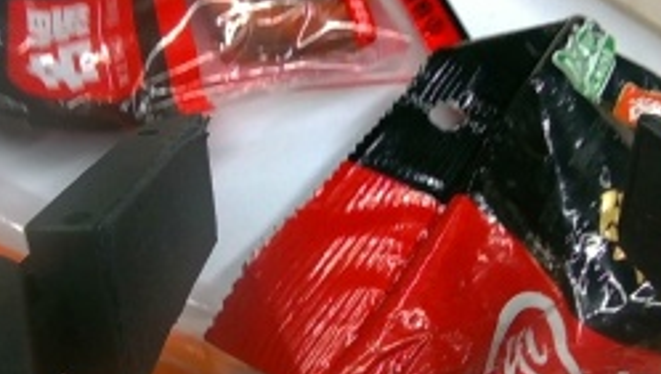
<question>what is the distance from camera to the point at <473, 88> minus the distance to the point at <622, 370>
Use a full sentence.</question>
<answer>The range offset of the point at <473, 88> beyond the point at <622, 370> is 1.5 inches.</answer>
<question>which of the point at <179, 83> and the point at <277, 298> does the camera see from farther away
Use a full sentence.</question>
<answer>As for the point at <179, 83> and the point at <277, 298>, the farther away is the point at <179, 83>.</answer>
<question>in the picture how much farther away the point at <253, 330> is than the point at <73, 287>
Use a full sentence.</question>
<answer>Along the depth axis, the point at <253, 330> lies beyond the point at <73, 287> by 1.4 inches.</answer>
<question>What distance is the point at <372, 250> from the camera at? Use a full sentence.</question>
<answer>The z-distance from the camera to the point at <372, 250> is 4.6 inches.</answer>
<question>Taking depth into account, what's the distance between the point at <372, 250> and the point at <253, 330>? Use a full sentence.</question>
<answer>The point at <372, 250> and the point at <253, 330> sit about 1.1 inches from each other.</answer>
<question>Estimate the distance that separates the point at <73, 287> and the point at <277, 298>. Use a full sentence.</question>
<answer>Between the point at <73, 287> and the point at <277, 298>, the distance is 1.7 inches.</answer>
